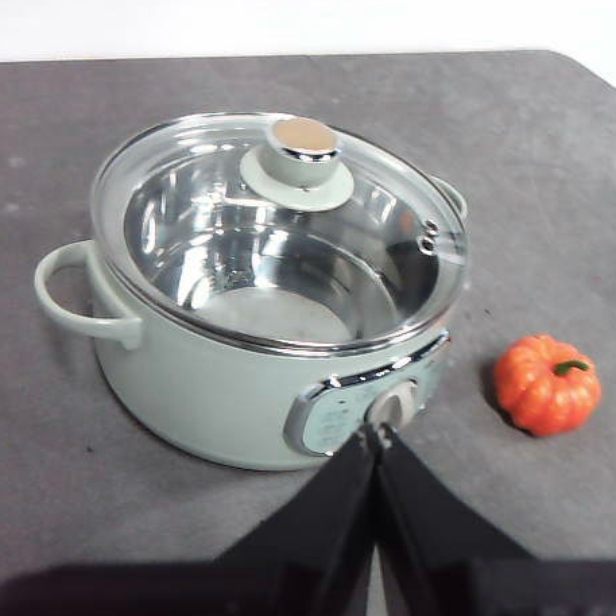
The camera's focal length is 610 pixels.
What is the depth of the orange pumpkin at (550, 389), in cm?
47.4
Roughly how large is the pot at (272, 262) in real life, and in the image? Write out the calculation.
Actual span ~ 23.6 cm
Edges: (90, 202), (437, 376)
Apparent span = sqrt((437 - 90)**2 + (376 - 202)**2) = 388 px
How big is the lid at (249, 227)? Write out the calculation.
Actual span ~ 23.3 cm
Edges: (92, 194), (461, 272)
Apparent span = sqrt((461 - 92)**2 + (272 - 194)**2) = 377 px
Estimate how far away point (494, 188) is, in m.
0.763
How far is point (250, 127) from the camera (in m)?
0.457
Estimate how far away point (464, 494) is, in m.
0.444
